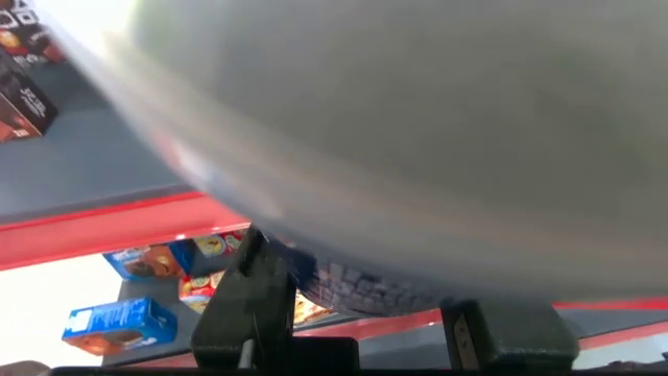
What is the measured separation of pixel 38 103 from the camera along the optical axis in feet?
1.08

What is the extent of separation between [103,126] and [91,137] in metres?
0.02

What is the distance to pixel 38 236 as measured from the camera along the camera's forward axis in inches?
10.40

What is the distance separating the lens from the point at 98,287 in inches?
24.89

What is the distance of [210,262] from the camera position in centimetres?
60.7

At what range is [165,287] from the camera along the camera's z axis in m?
0.65

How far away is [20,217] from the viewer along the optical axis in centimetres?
26.3

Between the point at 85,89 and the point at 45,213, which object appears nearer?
the point at 45,213

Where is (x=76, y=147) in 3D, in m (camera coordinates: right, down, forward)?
(-0.239, -0.041, 0.314)

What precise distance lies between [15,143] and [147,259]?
32.9 centimetres

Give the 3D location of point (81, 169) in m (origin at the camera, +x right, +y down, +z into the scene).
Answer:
(-0.219, -0.019, 0.294)

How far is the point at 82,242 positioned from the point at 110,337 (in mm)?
357

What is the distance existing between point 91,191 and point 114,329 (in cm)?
35.1

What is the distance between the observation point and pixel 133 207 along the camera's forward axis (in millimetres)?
265

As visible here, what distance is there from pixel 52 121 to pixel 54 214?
0.445 feet

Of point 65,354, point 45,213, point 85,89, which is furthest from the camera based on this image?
point 65,354

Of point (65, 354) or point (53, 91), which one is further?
point (65, 354)

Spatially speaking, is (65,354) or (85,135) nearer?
(85,135)

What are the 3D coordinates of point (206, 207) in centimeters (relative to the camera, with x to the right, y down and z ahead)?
(-10.1, 1.2, 26.9)

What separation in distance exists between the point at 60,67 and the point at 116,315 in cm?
36.6

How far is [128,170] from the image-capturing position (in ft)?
0.95

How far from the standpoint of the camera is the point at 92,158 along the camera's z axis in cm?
30.4

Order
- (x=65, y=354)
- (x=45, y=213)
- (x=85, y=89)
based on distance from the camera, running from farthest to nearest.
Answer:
(x=65, y=354) → (x=85, y=89) → (x=45, y=213)
